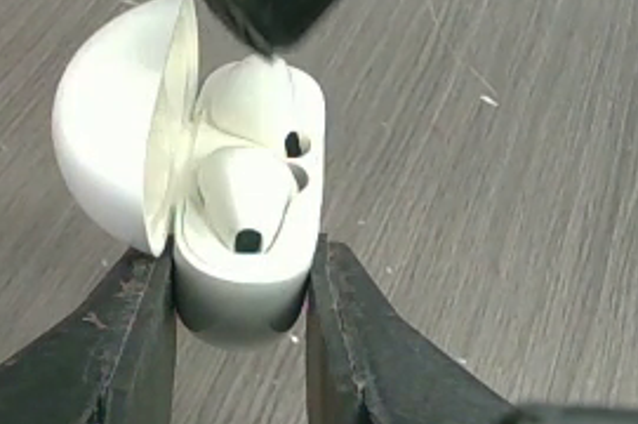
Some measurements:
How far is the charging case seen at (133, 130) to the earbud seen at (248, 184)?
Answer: 18mm.
